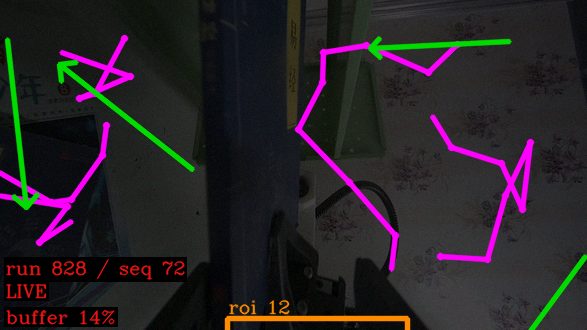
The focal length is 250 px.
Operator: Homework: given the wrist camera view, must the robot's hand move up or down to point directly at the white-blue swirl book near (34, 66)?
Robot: Move the hand up.
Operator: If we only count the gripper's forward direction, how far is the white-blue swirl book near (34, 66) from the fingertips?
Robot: The white-blue swirl book near (34, 66) is 14.8cm ahead.
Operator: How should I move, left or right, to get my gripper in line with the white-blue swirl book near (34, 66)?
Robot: Looks like left.
